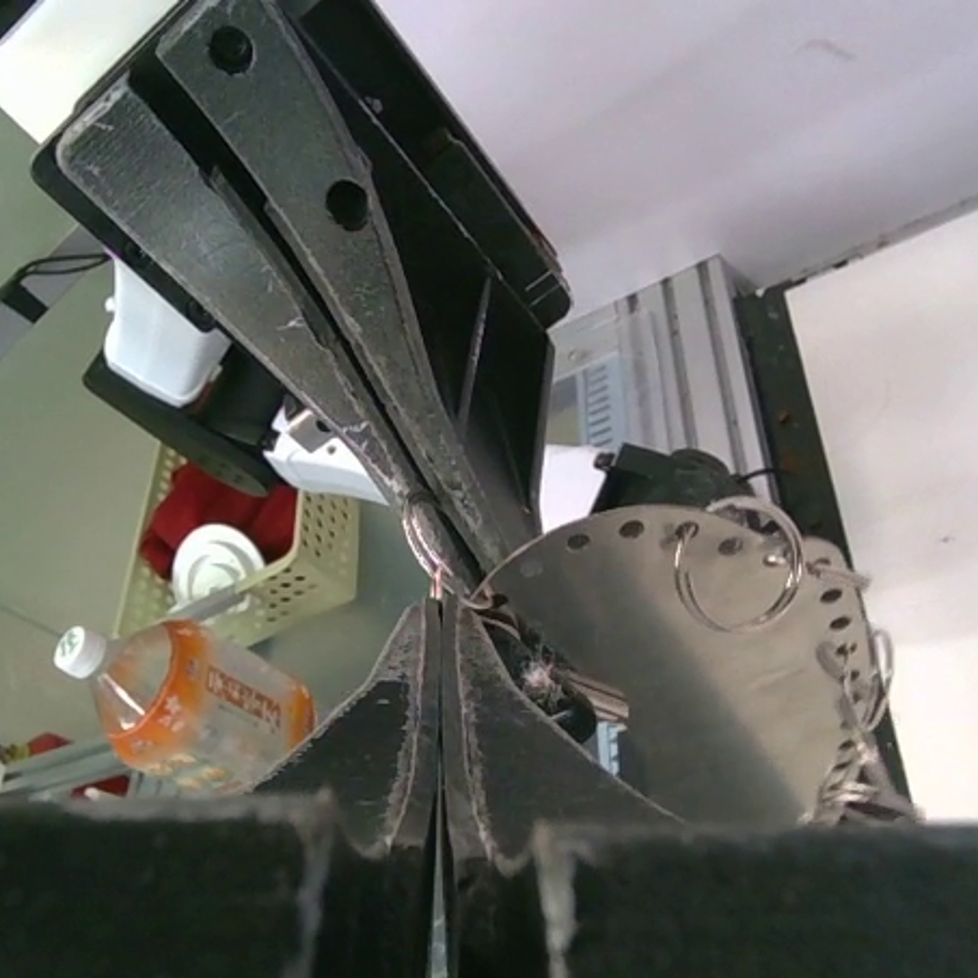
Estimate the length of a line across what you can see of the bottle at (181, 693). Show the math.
Actual size ≈ 9.8 cm
Endpoints: (140, 772), (211, 636)
Apparent size = √((211 - 140)² + (772 - 636)²) = 153 px
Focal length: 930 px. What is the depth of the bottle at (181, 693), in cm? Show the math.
Distance from the camera = focal length × actual size / apparent size = 930 × 9.8 / 153 = 59.6 cm
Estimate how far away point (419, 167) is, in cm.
19.2
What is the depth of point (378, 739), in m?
0.090
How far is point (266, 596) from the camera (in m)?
0.748
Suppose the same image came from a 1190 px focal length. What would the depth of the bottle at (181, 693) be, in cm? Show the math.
Distance from the camera = focal length × actual size / apparent size = 1190 × 9.8 / 153 = 76.2 cm
